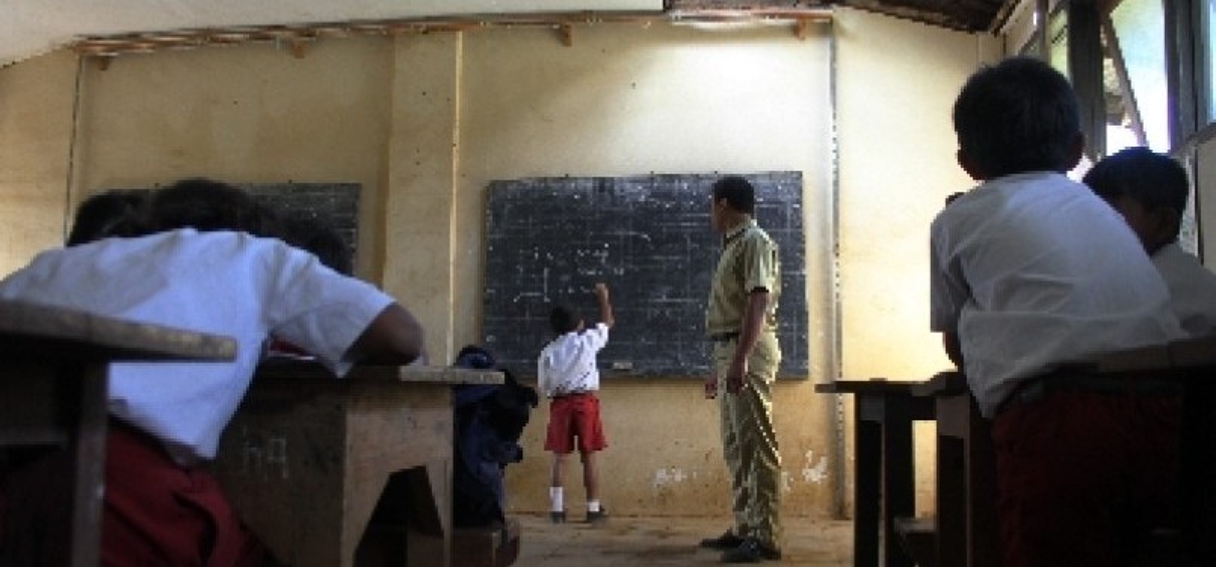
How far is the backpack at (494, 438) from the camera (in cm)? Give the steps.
Endpoints: (501, 369), (499, 524)
Physical size ≈ 34.8 cm
Size in pixels = √((501 - 499)² + (524 - 369)²) = 155 px
Focal length ≈ 1030 px
Distance from the camera = focal length · physical size / size in pixels = 1030 · 34.8 / 155 = 231.3 cm
